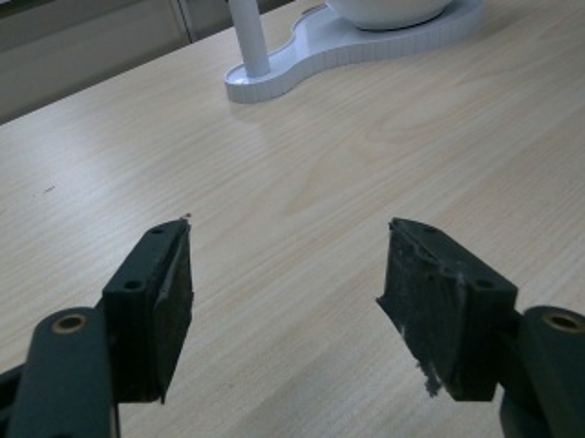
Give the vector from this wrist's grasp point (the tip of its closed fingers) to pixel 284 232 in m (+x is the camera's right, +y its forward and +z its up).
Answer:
(-0.004, 0.067, 0.000)

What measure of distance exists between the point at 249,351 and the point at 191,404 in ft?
0.083

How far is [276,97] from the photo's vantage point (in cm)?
30.1

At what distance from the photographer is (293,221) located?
0.186 meters

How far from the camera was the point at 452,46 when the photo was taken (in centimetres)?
32.1

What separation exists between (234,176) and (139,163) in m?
0.078

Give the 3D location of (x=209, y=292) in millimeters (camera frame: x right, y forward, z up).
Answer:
(-34, 159, -30)

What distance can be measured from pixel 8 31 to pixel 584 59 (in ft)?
4.464

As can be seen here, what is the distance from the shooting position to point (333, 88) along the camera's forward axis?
298 millimetres

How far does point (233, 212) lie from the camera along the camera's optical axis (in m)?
0.198

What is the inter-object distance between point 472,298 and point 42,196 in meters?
0.261

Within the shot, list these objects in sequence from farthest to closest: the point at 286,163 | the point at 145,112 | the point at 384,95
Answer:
the point at 145,112 → the point at 384,95 → the point at 286,163

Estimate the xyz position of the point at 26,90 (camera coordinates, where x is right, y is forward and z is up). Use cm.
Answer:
(-83.6, 116.3, 40.6)

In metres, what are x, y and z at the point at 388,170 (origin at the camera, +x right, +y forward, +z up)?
(0.048, 0.205, 0.024)

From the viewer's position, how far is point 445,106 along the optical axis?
24.8 centimetres

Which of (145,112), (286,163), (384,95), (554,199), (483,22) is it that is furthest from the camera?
(483,22)

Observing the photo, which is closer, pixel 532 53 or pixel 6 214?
pixel 6 214

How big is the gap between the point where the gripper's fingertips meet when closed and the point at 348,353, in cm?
4.4

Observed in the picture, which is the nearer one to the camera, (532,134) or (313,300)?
(313,300)

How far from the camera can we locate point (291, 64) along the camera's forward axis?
310mm

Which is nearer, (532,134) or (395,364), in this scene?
(395,364)

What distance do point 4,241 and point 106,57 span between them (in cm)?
129.8

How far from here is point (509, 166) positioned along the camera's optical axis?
7.58 inches

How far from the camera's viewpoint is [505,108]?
235mm

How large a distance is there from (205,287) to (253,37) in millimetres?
208

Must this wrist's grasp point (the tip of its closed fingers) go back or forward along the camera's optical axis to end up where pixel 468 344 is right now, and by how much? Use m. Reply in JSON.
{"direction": "back", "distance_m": 0.040}

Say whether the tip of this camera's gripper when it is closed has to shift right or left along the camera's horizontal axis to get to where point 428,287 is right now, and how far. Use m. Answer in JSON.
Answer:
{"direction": "right", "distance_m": 0.027}
